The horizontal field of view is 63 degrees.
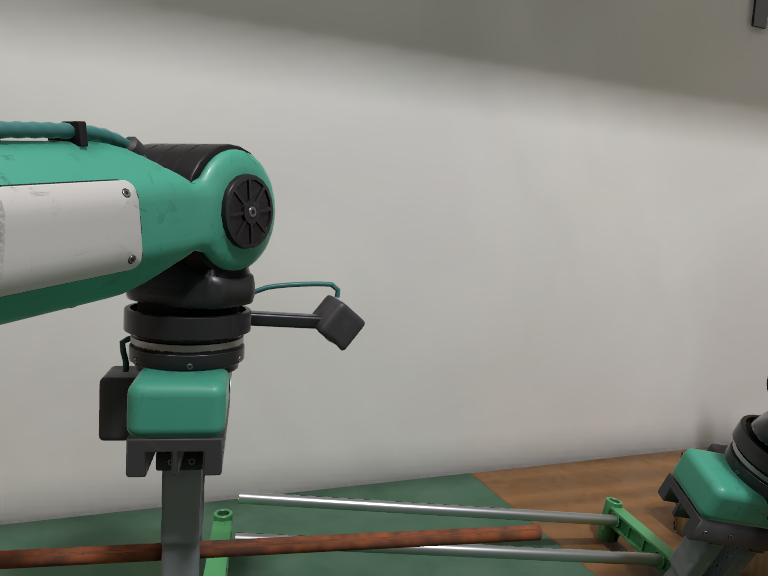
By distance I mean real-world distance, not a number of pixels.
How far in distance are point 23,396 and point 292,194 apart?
32.0 centimetres

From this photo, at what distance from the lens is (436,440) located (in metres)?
0.75

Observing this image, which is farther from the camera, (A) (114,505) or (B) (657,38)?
(B) (657,38)

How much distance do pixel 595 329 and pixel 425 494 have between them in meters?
0.32

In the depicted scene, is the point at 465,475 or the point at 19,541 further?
the point at 465,475

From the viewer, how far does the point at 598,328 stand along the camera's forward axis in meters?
0.82

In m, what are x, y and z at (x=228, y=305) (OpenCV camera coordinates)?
(-0.084, 0.009, 0.339)

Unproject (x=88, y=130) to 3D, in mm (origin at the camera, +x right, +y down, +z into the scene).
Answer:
(-129, -69, 273)

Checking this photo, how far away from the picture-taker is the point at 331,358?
27.25 inches

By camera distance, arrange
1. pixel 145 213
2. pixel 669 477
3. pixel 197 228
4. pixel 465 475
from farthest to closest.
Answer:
pixel 465 475, pixel 669 477, pixel 197 228, pixel 145 213

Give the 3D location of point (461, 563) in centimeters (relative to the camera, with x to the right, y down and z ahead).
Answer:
(7.0, 24.7, 56.3)

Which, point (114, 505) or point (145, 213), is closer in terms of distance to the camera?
point (145, 213)

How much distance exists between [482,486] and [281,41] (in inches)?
21.09

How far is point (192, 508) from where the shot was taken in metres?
0.36

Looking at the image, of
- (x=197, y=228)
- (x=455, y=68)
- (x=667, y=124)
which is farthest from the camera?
(x=667, y=124)

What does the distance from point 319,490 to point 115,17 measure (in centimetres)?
51.8

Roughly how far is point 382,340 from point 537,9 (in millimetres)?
425

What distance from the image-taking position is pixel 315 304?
678 millimetres

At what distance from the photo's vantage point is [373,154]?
0.68 m

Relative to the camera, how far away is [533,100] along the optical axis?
2.442 feet

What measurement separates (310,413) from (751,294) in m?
0.67

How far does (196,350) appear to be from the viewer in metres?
0.34

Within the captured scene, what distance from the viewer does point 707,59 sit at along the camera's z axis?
83.3cm
